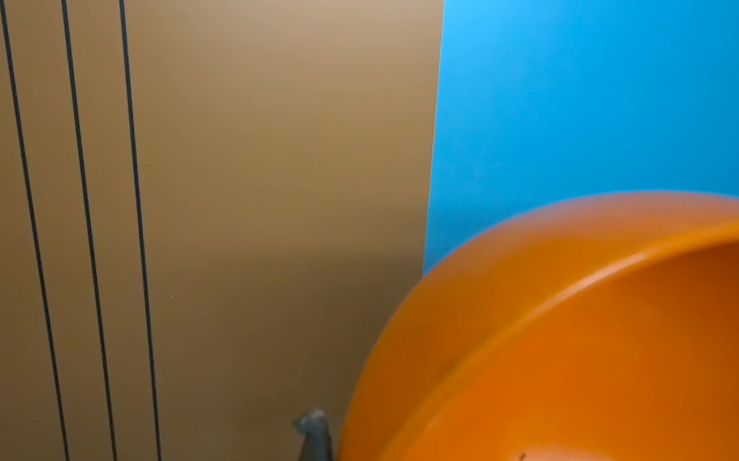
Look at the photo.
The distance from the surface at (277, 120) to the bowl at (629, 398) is 241 millimetres.
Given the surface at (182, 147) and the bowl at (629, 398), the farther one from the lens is the surface at (182, 147).
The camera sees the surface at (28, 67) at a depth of 274 millimetres.
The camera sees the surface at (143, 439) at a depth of 374 millimetres.
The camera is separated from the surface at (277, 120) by 299 millimetres.
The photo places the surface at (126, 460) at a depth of 380 millimetres.
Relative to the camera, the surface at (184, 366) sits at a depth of 356 millimetres.
